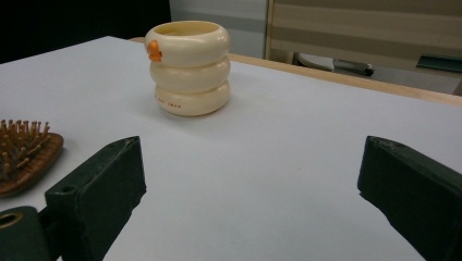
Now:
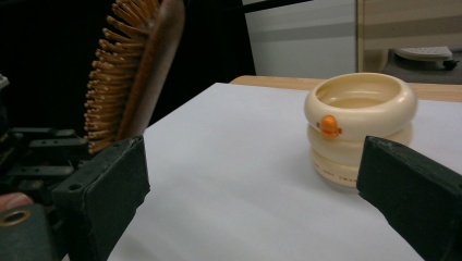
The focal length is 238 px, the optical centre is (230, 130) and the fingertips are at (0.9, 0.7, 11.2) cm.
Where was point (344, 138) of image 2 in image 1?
[167, 64]
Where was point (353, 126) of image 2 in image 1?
[170, 50]
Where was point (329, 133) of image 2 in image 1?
[154, 56]
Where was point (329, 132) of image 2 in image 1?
[154, 55]
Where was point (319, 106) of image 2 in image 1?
[152, 34]
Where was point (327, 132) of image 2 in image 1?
[152, 55]
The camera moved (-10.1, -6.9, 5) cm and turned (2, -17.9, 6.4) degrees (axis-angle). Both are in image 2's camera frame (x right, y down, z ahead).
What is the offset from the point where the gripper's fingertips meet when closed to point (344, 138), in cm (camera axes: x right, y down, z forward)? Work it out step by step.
Match in image 1: (167, 64)
Lens distortion: small
Corrected for the turn = (167, 64) rotated by (-2, 17.9, -6.4) degrees = (237, 78)
Shift in x = 237 - 344 = -107 px
Pixels from centre = 237 - 230 = 7 px
Depth = (focal length * move right - pixels from centre * move ahead) / shift = (238 * (-10.1) - 7 * 5) / (-107) = (-2403.8 - 35) / (-107) = -2438.8 / (-107) = 22.8 cm
Right of the camera: about 11.1 cm
Down from the camera: about 0.8 cm
Offset = (right, down, depth) - fingertips = (11.1, 0.8, 22.8) - (0.9, 0.7, 11.2) = (10.2, 0.1, 11.6) cm
Between the fingers? no
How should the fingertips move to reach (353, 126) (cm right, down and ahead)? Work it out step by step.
Match in image 1: (170, 50)
Lens distortion: small
Corrected for the turn = (170, 50) rotated by (-2, 17.9, -6.4) degrees = (238, 64)
Shift in x = 238 - 353 = -115 px
Pixels from centre = 238 - 230 = 8 px
Depth = (focal length * move right - pixels from centre * move ahead) / shift = (238 * (-10.1) - 8 * 5) / (-115) = (-2403.8 - 40) / (-115) = -2443.8 / (-115) = 21.3 cm
Right of the camera: about 11.2 cm
Down from the camera: about -0.3 cm
Offset = (right, down, depth) - fingertips = (11.2, -0.3, 21.3) - (0.9, 0.7, 11.2) = (10.3, -1.0, 10.1) cm
Between the fingers? no
